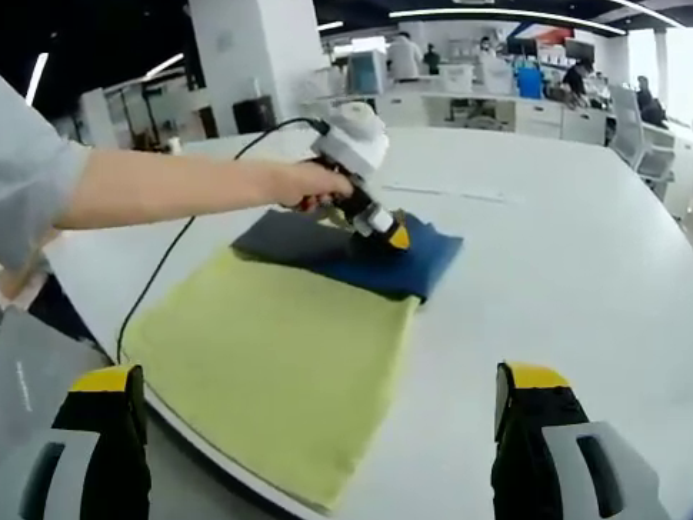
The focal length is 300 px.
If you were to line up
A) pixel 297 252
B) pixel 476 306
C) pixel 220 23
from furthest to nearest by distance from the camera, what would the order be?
pixel 220 23, pixel 297 252, pixel 476 306

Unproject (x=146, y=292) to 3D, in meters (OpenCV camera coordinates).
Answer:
(-0.332, 0.060, 0.427)

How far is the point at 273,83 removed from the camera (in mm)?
2570

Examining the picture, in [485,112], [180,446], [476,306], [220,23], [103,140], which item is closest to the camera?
[180,446]

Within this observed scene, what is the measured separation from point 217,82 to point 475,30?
534.5cm

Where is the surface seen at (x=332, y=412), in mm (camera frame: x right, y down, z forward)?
(-10, 138, 249)

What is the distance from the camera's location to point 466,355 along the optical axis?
28.0cm

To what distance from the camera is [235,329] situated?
347 millimetres

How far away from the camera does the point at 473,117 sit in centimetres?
412.0

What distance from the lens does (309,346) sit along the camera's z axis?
317 millimetres

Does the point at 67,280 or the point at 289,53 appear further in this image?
the point at 289,53

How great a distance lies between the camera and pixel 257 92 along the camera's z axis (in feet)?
8.527

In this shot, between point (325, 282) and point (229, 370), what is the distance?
6.70 inches

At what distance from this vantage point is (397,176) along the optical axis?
0.677 m

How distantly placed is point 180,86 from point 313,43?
3942 mm

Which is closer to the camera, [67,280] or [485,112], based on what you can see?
[67,280]

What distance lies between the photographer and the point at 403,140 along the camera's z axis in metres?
0.927

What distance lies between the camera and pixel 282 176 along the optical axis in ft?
0.964

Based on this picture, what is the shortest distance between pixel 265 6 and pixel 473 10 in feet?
16.144

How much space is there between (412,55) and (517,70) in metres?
2.047

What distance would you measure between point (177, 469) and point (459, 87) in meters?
2.606

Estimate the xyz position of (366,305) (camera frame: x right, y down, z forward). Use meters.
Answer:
(0.024, 0.054, 0.359)

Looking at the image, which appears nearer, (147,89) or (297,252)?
(297,252)
